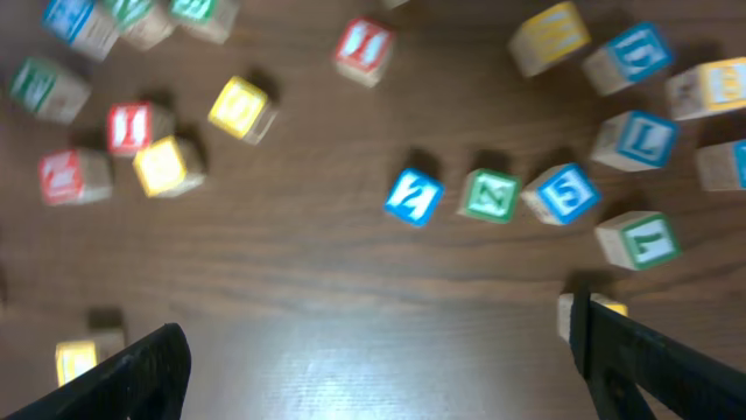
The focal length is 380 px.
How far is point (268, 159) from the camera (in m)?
0.288
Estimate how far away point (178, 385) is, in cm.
9.1
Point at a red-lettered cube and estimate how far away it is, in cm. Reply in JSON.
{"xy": [141, 123], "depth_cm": 26.3}
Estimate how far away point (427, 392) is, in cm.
28.3
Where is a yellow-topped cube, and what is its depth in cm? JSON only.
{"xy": [241, 114], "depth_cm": 25.9}
